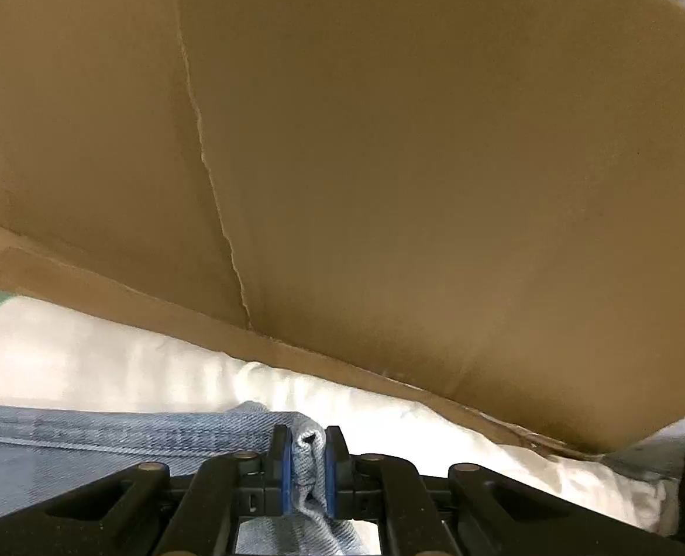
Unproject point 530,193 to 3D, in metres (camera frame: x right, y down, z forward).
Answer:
(0.053, -0.025, 0.114)

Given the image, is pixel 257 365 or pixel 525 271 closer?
pixel 525 271

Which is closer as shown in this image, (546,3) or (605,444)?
(546,3)

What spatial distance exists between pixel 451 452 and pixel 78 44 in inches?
9.76

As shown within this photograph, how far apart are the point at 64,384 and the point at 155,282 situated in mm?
85

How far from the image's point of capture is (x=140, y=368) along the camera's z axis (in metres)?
0.194

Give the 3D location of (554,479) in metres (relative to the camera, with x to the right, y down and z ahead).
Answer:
(0.104, 0.093, 0.175)

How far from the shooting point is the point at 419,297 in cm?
16.4

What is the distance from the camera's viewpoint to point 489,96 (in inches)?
3.94

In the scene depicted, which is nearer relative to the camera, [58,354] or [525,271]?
[525,271]

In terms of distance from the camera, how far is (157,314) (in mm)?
246

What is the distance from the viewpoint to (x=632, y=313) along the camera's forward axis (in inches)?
4.95

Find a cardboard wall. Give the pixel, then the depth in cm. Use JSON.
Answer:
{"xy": [432, 142], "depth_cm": 11.7}

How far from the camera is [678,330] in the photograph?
0.120 meters

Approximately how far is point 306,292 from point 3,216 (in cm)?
26.9

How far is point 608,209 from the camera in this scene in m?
0.105

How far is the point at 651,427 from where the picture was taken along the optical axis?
6.54 inches

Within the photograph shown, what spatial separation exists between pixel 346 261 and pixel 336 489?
3.76 inches
